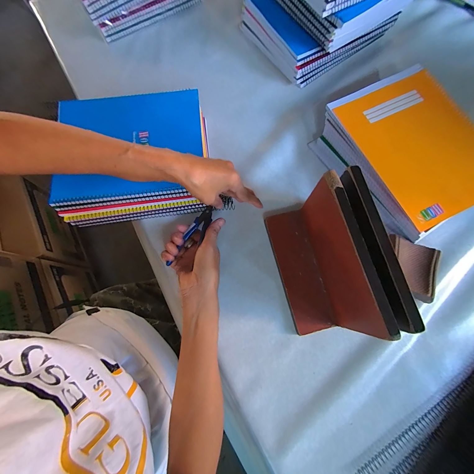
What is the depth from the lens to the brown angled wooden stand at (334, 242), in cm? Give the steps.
Opposite edges: (327, 172), (395, 340)
Real span parallel to the image plane ~ 25.0 cm
Span in the image = sqrt((395 - 327)**2 + (340 - 172)**2) = 181 px
Focal length ~ 220 px
Depth = focal length * real span / span in the image = 220 * 25.0 / 181 = 30.4 cm
